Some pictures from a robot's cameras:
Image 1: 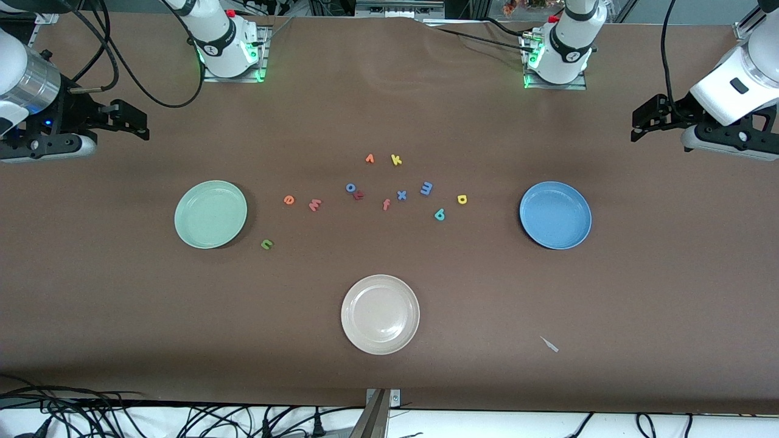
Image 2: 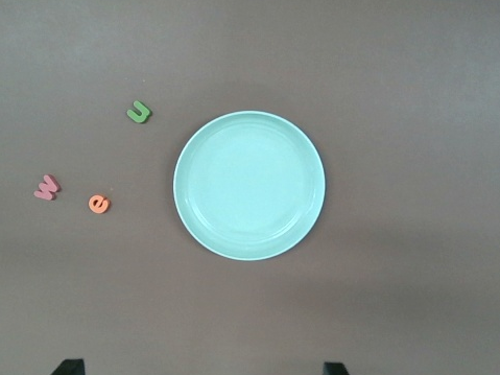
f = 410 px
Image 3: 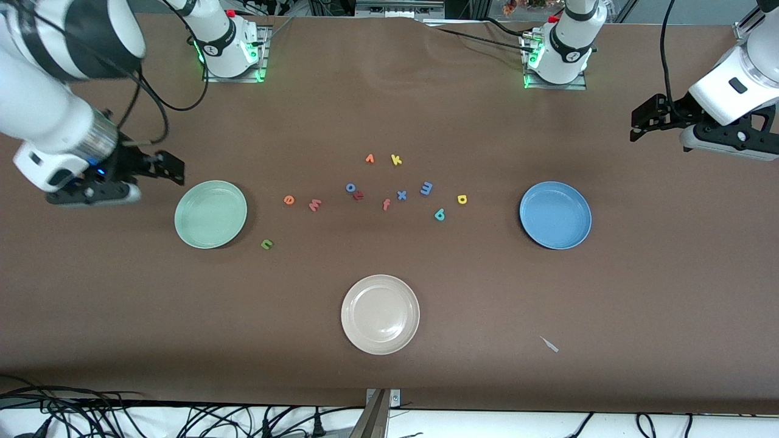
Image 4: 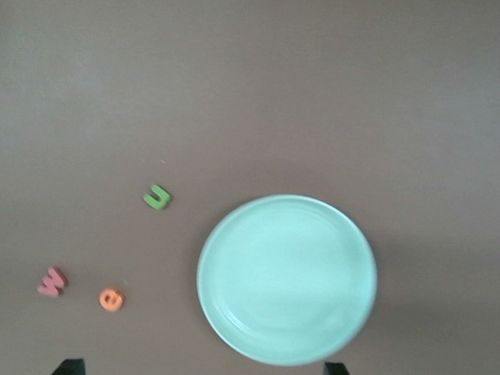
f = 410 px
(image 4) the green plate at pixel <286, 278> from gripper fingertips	316 mm
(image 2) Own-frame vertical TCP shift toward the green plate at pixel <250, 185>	Up
